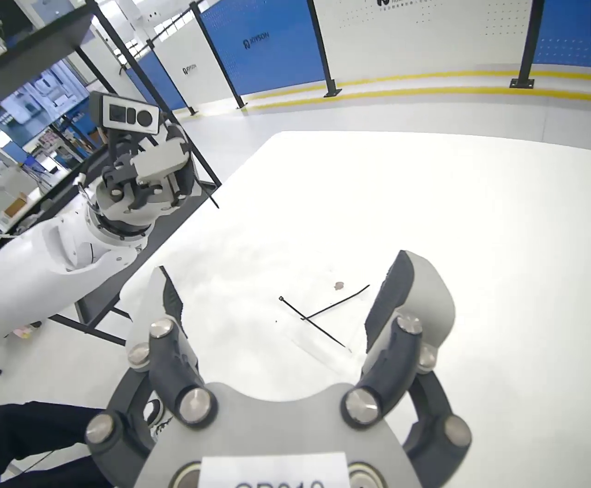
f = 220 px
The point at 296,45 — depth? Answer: 142.0cm
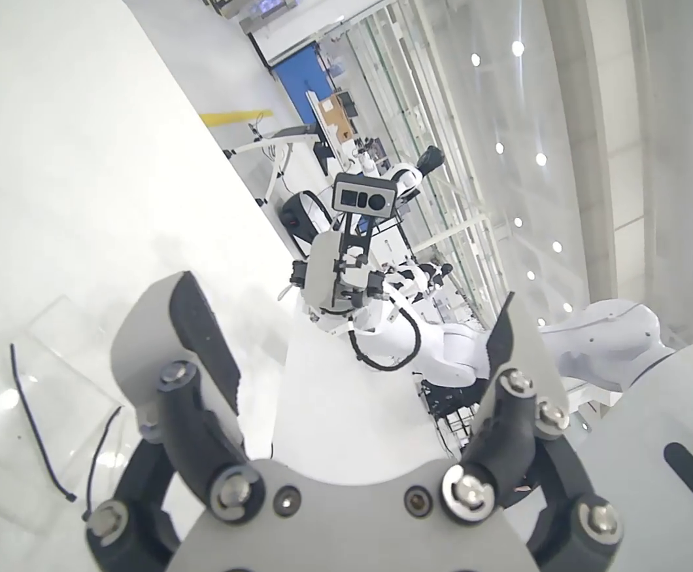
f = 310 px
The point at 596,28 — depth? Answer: 271.5cm
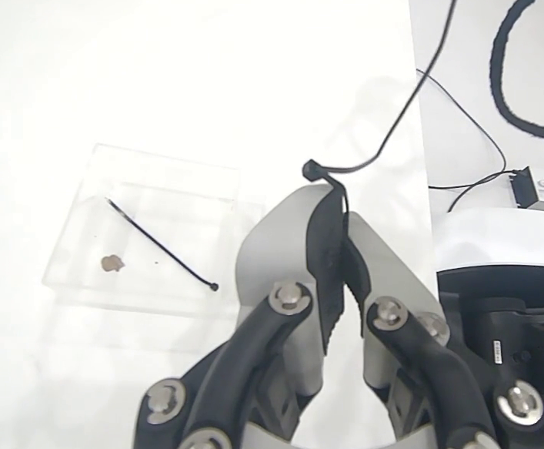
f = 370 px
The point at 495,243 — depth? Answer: 62.4cm
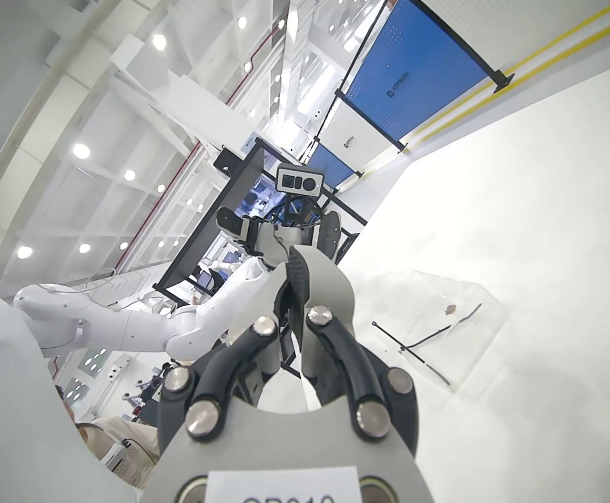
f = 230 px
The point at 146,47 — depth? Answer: 200.7cm
